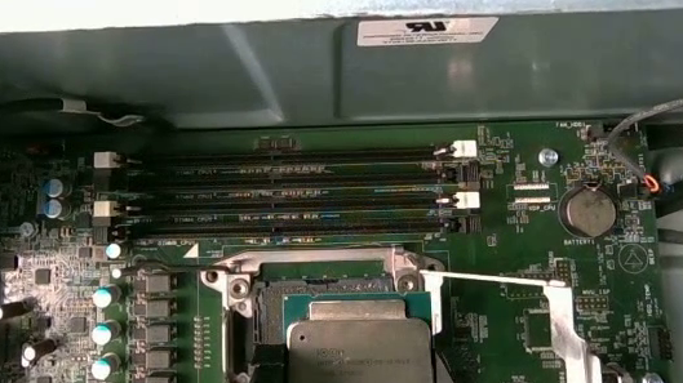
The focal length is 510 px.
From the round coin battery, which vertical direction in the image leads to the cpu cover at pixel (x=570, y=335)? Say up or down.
Down
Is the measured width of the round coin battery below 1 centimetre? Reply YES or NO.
NO
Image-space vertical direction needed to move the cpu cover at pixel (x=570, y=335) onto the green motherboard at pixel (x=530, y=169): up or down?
Up
